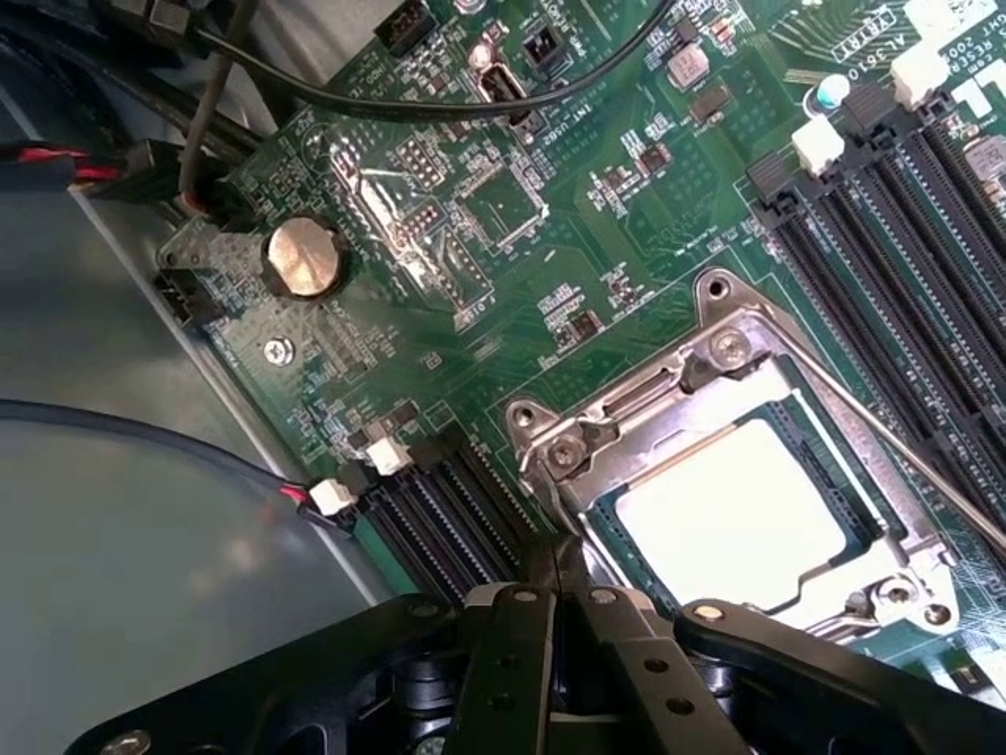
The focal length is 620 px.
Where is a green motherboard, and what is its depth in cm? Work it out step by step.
Location: (528, 252)
Opposite edges: (161, 264), (994, 264)
Span in pixels = 994 - 161 = 833 px
Real span: about 20.4 cm
Distance from the camera = focal length * real span / span in pixels = 620 * 20.4 / 833 = 15.2 cm
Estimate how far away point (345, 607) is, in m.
0.164
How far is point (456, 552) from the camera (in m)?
0.168
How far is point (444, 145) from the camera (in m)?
0.150
